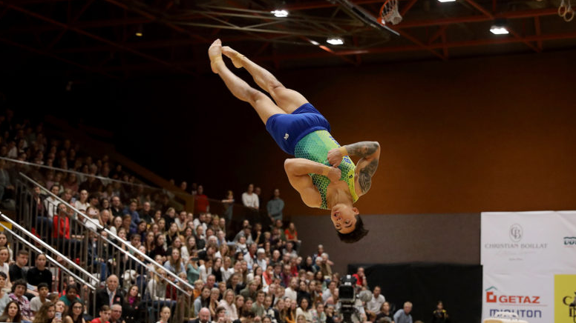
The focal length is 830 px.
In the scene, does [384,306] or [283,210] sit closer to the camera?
[384,306]

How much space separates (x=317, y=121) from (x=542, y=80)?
1607cm

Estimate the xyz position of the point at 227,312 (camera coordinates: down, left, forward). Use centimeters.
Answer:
(280, 112, 1535)

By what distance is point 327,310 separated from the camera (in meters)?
18.9

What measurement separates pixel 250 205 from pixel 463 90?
690cm

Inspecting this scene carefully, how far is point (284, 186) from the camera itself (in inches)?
1005

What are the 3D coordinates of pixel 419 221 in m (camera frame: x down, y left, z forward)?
(1.71, -3.76, 23.77)

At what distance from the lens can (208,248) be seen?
18.0m

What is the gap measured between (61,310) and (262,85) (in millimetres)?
5197

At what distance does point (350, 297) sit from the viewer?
13179 millimetres

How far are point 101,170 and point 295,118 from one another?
43.0 feet

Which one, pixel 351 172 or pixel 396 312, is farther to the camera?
pixel 396 312

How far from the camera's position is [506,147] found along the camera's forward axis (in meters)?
23.0

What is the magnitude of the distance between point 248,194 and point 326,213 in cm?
270

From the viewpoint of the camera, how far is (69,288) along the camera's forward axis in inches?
506

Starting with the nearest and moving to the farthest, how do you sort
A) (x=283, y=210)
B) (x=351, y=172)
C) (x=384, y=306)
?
(x=351, y=172) < (x=384, y=306) < (x=283, y=210)

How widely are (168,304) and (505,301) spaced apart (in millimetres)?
10666

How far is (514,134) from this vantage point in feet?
75.1

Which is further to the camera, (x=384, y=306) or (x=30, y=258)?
(x=384, y=306)

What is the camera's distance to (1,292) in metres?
11.5

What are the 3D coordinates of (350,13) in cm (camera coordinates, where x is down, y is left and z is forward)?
(-326, -138, 1831)

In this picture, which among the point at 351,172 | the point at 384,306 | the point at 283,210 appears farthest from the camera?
the point at 283,210

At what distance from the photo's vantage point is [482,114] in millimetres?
23340
